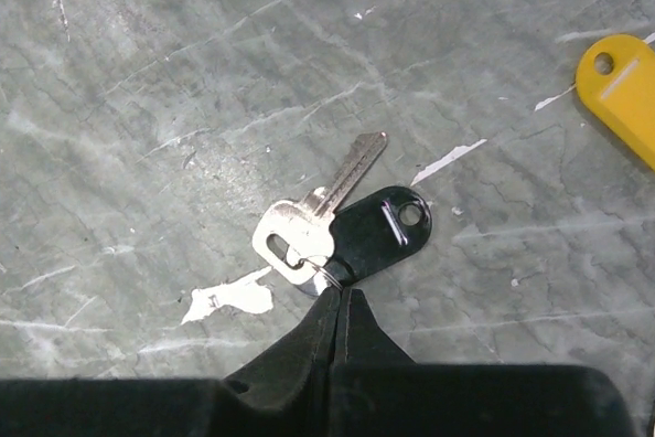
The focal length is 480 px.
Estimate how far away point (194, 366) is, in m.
0.17
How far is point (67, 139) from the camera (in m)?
0.16
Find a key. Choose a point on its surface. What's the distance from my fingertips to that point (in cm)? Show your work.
Where the fingertips would meet: at (344, 300), depth: about 14.9 cm
Key: at (293, 221), depth: about 15.2 cm
Ahead = object depth - fingertip depth = 15.2 - 14.9 = 0.3 cm
Right of the fingertips: about -1.6 cm
Down from the fingertips: about -2.5 cm
Distance = sqrt(ahead^2 + right^2 + down^2) = sqrt(0.3^2 + (-1.6)^2 + (-2.5)^2) = 3.0 cm
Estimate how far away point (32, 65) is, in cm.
15.2
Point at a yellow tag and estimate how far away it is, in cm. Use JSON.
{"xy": [644, 102], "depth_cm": 12.9}
